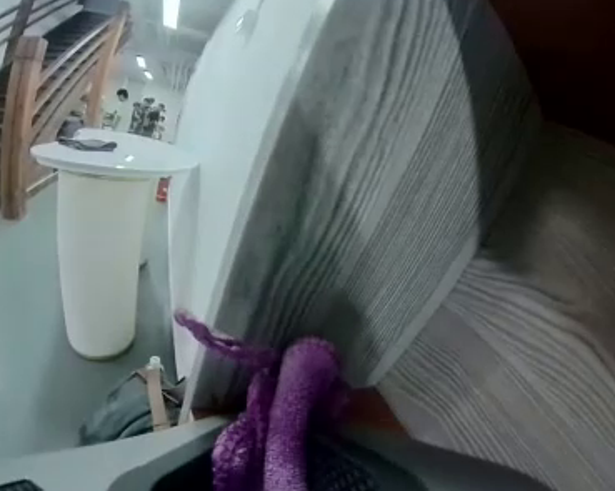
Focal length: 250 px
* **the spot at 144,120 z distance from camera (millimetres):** 4030
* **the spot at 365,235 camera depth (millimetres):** 89
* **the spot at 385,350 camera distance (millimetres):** 143
